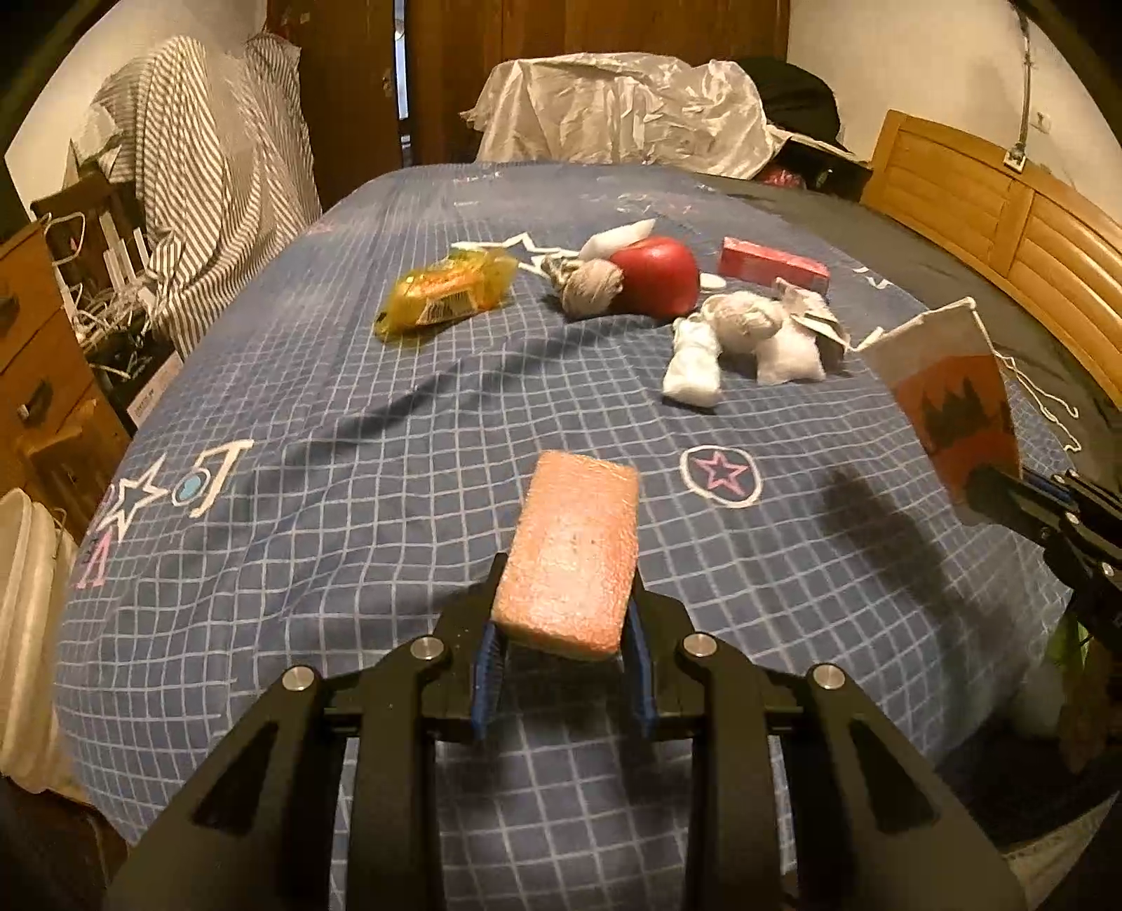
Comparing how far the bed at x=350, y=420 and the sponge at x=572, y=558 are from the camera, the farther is the bed.
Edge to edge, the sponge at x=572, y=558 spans 3.0 cm.
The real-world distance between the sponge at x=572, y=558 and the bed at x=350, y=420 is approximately 16.1 cm.
